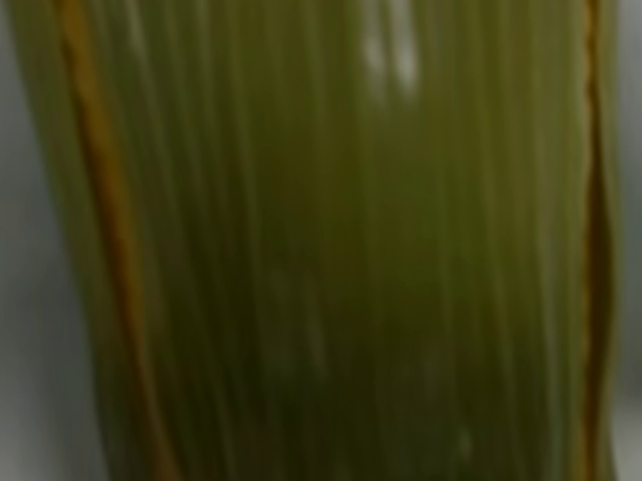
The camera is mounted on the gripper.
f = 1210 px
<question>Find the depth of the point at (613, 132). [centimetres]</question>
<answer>It's roughly 12.3 cm from the lens.</answer>
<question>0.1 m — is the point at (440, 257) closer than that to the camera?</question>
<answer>Yes</answer>
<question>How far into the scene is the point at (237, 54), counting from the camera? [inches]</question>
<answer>I'd estimate 3.1 in.</answer>
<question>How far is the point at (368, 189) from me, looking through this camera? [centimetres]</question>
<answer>I'd say 8.1 cm.</answer>
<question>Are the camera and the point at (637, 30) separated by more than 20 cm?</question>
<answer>No</answer>
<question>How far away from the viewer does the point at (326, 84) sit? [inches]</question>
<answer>Close to 3.1 in.</answer>
